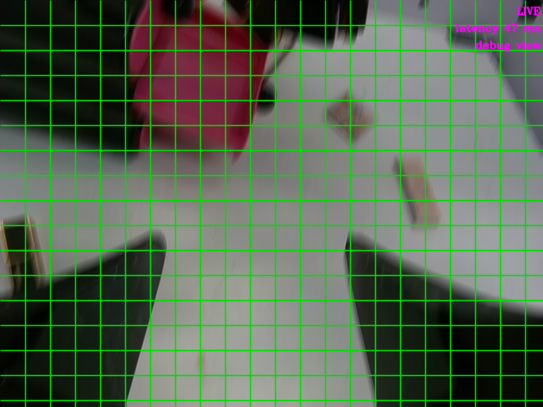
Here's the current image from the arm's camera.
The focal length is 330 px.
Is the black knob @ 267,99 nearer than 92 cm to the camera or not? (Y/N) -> Y
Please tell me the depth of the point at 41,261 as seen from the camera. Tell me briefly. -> Roughly 32.5 cm.
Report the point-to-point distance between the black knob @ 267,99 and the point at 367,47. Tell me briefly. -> Close to 34.6 cm.
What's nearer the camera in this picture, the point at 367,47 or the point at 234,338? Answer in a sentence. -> It looks like the point at 234,338 is nearer.
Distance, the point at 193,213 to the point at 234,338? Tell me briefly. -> Somewhere around 14.7 cm.
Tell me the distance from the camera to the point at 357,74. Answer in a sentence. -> It's 58.0 cm away.
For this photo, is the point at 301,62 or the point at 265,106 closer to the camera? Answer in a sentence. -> The point at 265,106 is closer to the camera.
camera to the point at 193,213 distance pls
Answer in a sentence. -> The point at 193,213 sits about 39.2 cm away.
